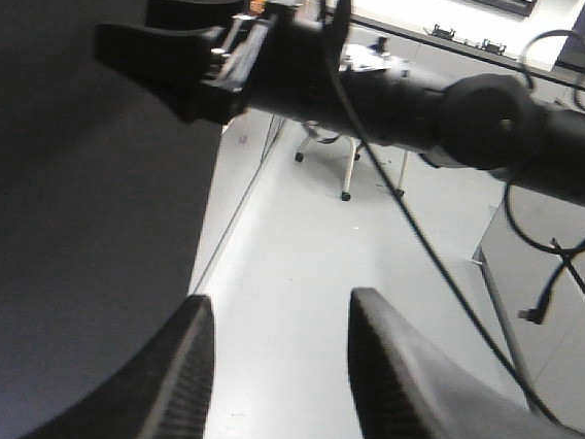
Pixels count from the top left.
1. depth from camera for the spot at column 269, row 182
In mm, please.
About 2620 mm.
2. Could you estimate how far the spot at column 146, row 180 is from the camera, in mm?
About 529 mm.
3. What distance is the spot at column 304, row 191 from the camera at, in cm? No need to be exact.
About 267 cm.
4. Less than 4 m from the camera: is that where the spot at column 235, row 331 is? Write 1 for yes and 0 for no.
1
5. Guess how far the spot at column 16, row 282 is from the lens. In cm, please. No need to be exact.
About 38 cm.
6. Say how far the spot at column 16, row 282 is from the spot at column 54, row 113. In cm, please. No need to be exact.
About 13 cm.
